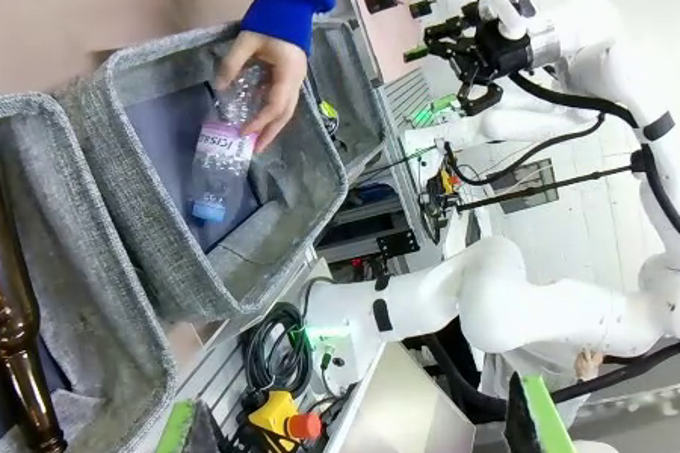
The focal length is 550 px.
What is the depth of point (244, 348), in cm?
81.6
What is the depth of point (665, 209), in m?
0.690
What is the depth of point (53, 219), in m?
0.322
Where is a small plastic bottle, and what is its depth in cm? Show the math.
Pixel: (224, 151)
Edge pixels: (199, 134), (253, 147)
Size in the image = sqrt((253 - 199)**2 + (147 - 134)**2) = 56 px
Physical size ~ 5.6 cm
Distance = focal length * physical size / size in the image = 550 * 5.6 / 56 = 55.0 cm
